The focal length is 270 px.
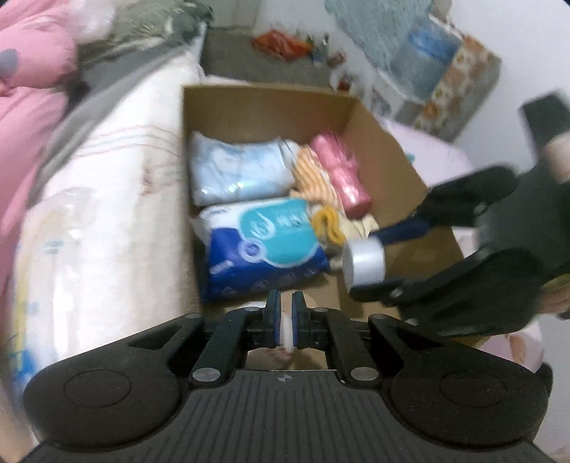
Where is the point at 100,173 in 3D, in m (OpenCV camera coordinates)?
(-0.176, -0.057, 0.202)

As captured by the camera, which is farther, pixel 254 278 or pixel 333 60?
pixel 333 60

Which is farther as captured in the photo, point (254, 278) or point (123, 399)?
point (254, 278)

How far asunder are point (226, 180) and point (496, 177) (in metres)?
0.248

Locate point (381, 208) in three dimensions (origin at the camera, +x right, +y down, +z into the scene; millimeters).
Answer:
(109, -30, 298)

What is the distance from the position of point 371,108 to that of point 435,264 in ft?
4.047

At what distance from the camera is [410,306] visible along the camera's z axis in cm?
15.1

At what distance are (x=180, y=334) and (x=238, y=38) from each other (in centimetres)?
239.4

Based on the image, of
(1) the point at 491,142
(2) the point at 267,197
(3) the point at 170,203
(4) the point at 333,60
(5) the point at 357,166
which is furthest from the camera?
(4) the point at 333,60

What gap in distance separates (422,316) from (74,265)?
234 millimetres

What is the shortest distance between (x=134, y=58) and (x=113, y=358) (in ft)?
1.482

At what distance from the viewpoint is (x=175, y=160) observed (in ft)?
0.825

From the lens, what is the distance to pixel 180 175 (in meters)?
0.247

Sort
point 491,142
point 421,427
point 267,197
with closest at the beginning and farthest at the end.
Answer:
1. point 421,427
2. point 267,197
3. point 491,142

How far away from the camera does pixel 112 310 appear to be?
0.148 m

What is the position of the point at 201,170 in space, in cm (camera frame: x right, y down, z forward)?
(-9.2, -6.9, 27.1)

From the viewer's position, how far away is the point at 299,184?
303 mm

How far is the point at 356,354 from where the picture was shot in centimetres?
6.9

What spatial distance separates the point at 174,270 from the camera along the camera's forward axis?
0.629 ft

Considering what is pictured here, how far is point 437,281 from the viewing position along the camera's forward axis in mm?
135

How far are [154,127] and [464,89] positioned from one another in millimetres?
1092

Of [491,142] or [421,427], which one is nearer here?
[421,427]

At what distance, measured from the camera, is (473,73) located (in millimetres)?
703
